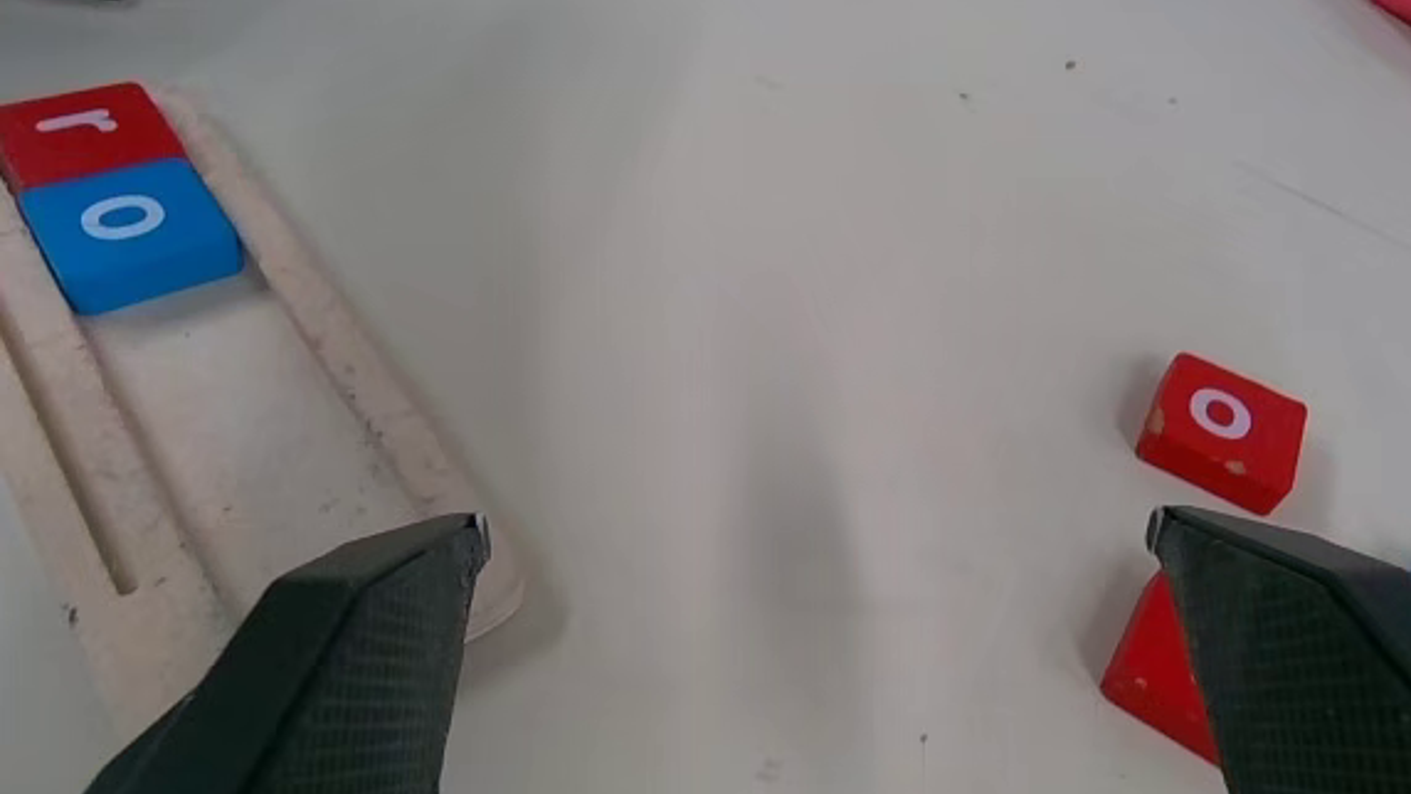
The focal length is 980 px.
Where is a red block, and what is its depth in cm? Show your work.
Location: (1224, 432)
Edges: (1152, 402), (1296, 466)
Size in the image = sqrt((1296 - 1152)^2 + (466 - 402)^2) = 158 px
Physical size: about 3.1 cm
Distance = focal length * physical size / size in the image = 980 * 3.1 / 158 = 19.2 cm
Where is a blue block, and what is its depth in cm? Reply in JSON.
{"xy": [139, 233], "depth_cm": 19.4}
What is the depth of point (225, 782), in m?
0.058
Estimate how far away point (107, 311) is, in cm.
19.5
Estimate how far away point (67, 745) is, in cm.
14.6
